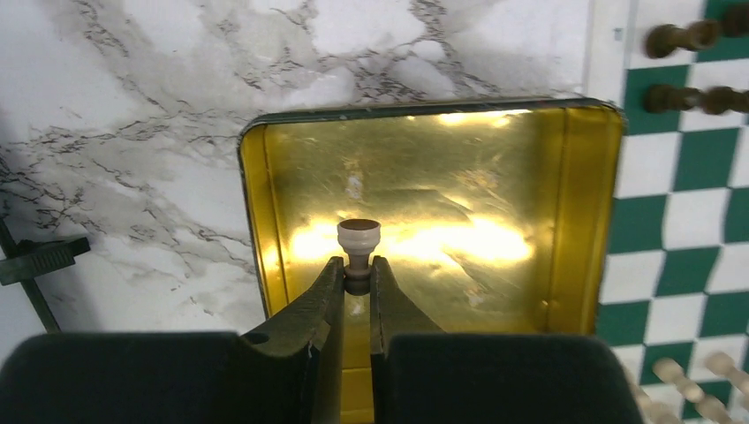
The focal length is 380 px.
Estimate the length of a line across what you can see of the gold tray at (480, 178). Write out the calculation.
Real span ~ 18.5 cm
Edges: (248, 211), (608, 216)
Span in pixels = sqrt((608 - 248)**2 + (216 - 211)**2) = 360 px
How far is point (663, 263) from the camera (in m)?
0.247
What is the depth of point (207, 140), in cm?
21.3
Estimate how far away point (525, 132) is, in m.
0.216
